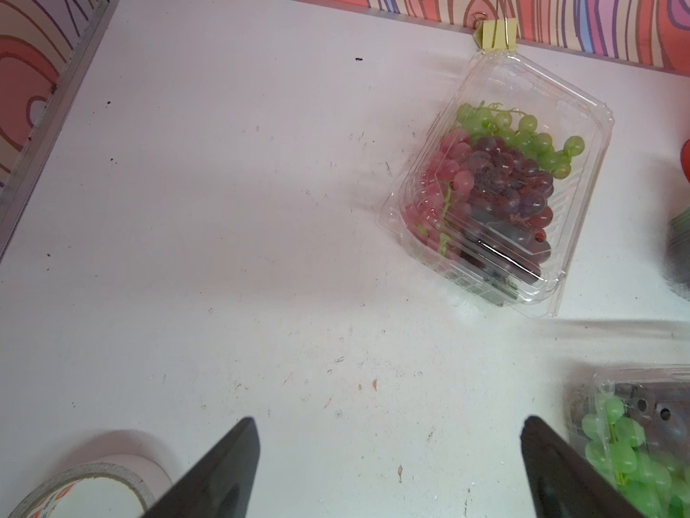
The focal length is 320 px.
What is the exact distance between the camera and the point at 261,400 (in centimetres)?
25.9

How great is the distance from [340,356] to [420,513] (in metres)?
0.12

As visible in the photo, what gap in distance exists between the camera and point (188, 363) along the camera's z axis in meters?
0.27

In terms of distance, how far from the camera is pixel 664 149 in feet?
1.14

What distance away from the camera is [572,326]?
0.912 ft

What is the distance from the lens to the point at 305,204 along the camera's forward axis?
12.35 inches

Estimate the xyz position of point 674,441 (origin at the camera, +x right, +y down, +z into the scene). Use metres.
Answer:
(0.242, 0.126, 0.202)

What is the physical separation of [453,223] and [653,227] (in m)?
0.27

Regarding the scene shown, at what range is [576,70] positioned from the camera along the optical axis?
0.39 meters

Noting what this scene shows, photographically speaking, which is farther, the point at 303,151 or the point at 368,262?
the point at 303,151

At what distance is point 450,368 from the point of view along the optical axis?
266 mm

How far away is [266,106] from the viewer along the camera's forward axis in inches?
13.77

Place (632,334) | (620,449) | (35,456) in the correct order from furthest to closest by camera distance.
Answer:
(632,334) → (35,456) → (620,449)

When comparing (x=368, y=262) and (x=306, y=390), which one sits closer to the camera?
(x=306, y=390)

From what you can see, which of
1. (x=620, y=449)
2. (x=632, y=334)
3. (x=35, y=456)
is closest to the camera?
(x=620, y=449)

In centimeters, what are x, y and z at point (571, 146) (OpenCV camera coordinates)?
(22.6, -10.5, 28.6)

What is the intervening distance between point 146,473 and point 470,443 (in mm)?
236

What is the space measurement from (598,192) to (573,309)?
142 mm

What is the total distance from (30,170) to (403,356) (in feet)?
1.22

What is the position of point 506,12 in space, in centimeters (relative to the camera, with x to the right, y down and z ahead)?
(21.8, -31.1, 39.8)

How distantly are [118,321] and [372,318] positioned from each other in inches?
7.91

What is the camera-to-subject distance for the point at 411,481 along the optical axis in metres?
0.24

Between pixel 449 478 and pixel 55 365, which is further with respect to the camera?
pixel 55 365
